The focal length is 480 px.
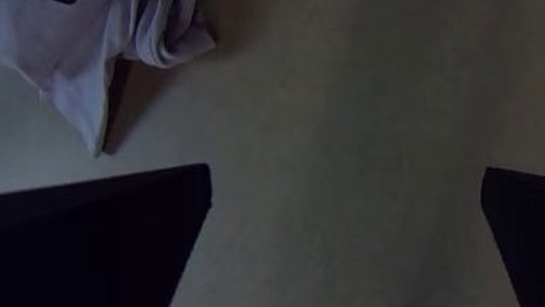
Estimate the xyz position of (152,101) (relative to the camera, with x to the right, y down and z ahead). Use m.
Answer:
(-0.090, -0.036, 0.350)

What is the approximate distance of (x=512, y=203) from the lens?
0.296 ft

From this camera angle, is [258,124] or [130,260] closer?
[130,260]

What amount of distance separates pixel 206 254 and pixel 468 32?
225 mm

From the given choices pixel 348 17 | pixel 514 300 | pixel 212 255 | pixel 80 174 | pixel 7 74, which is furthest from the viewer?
pixel 7 74

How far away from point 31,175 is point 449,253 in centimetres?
35.3

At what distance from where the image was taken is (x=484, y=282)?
0.259 metres

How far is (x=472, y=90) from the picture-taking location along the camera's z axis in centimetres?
26.1

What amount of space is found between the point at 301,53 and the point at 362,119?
5.8cm

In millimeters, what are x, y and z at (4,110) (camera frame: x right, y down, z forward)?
(-267, -29, 426)

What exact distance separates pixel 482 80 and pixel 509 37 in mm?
31

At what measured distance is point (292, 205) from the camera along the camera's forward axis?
1.002ft

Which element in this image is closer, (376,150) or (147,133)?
(376,150)

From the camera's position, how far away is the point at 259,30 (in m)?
0.315

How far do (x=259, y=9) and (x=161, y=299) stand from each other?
0.839ft

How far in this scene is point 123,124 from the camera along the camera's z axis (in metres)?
0.360

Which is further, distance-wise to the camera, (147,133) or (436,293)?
(147,133)

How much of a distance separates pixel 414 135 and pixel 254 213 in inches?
4.50

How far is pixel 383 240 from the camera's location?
283 millimetres

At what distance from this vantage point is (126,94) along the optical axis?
36.0cm

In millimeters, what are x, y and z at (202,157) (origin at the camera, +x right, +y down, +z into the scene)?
(-48, 4, 331)

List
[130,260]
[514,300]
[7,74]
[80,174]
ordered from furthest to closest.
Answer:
1. [7,74]
2. [80,174]
3. [514,300]
4. [130,260]

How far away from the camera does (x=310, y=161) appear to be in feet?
0.985
